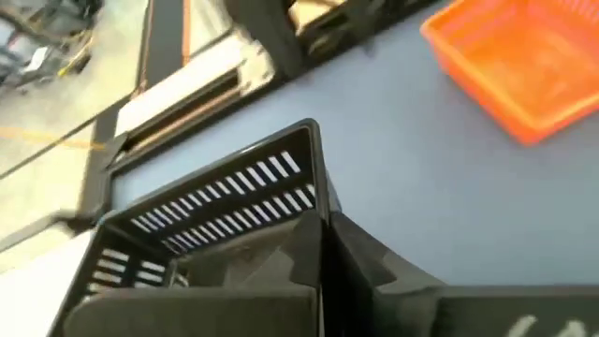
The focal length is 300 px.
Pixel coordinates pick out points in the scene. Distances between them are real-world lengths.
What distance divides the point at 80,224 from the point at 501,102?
561 mm

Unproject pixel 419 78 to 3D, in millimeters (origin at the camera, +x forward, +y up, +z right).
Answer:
(323, 100, 126)

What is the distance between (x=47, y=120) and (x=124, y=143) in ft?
10.854

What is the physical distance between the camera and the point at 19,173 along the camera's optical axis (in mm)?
2752

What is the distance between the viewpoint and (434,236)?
25.7 cm

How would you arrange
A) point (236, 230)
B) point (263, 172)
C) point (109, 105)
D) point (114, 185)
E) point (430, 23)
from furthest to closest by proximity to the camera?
point (109, 105), point (114, 185), point (430, 23), point (236, 230), point (263, 172)

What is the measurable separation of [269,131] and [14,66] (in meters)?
4.275

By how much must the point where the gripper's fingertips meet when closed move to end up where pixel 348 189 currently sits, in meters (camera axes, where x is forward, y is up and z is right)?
(0.200, 0.001, 0.038)

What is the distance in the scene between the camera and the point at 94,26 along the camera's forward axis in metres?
3.335

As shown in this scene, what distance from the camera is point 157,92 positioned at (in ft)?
1.726

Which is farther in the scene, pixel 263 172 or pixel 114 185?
pixel 114 185

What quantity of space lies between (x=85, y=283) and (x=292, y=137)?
0.138 meters

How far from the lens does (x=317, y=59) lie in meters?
0.402

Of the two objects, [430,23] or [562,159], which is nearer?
[562,159]

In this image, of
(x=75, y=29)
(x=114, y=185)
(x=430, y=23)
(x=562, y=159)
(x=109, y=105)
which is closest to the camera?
(x=562, y=159)

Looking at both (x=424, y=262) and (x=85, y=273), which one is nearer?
(x=85, y=273)

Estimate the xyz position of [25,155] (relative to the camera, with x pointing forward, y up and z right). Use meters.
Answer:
(2.831, 0.152, -2.611)

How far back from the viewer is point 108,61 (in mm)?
2813

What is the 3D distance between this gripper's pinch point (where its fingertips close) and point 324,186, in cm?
1.4

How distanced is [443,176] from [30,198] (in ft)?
10.620

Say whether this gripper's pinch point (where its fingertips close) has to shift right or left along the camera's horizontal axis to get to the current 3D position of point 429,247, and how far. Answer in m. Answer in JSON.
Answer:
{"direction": "right", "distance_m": 0.097}

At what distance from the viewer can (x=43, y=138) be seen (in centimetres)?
282.6

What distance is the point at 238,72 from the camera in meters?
0.443

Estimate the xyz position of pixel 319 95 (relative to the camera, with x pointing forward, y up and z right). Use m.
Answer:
(0.376, 0.094, 0.022)

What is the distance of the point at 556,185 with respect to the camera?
0.760 ft

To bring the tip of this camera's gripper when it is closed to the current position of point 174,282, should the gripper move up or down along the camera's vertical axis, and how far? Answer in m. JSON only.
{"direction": "down", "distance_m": 0.051}

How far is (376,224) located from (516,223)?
10.9 cm
